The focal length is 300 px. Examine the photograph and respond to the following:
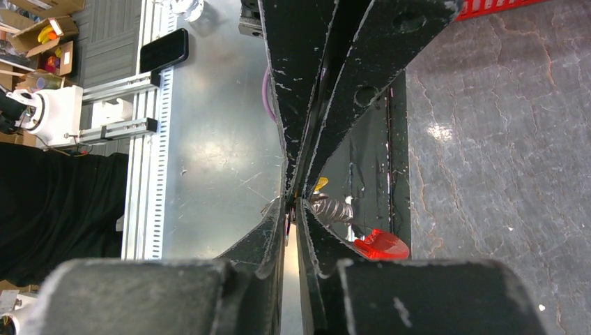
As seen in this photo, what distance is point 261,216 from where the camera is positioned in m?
0.545

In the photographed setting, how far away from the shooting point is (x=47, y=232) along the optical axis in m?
0.787

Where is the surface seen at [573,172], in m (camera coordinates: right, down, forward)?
(0.351, 0.006, 0.373)

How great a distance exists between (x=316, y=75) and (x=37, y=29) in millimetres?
3069

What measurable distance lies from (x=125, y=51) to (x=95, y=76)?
0.330 metres

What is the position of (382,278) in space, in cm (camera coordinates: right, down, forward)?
(1.0, 1.2, 3.3)

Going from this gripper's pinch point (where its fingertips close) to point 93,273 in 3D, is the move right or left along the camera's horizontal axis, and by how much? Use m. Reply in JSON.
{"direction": "left", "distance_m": 0.020}

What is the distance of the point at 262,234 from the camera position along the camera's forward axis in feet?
0.318

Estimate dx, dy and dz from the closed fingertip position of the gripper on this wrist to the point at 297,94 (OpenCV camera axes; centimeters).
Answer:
(0.3, -4.3, -4.4)

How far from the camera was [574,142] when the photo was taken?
1.234ft

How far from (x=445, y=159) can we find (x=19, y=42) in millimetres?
3079

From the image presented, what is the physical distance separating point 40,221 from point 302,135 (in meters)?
0.943

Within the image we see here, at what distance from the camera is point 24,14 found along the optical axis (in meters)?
2.467

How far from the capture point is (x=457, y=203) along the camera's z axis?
42.2 cm

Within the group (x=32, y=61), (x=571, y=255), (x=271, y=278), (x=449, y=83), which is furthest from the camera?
(x=32, y=61)

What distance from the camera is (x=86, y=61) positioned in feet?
7.355

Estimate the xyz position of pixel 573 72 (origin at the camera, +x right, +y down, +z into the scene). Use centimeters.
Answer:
(36.1, -12.4, 38.5)

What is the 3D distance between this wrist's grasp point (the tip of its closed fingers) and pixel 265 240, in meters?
0.058

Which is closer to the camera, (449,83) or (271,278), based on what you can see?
(271,278)

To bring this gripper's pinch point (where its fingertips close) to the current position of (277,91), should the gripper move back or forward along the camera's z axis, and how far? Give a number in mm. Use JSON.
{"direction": "back", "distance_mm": 44}

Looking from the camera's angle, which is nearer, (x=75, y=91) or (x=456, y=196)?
(x=456, y=196)

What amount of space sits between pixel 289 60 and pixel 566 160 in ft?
1.473

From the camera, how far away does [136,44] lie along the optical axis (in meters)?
2.030

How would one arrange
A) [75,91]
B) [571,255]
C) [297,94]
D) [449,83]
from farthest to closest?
[75,91] > [449,83] > [571,255] > [297,94]

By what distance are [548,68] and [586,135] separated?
9.9cm

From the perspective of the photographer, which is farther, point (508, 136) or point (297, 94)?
point (508, 136)

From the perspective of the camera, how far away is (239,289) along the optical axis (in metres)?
0.043
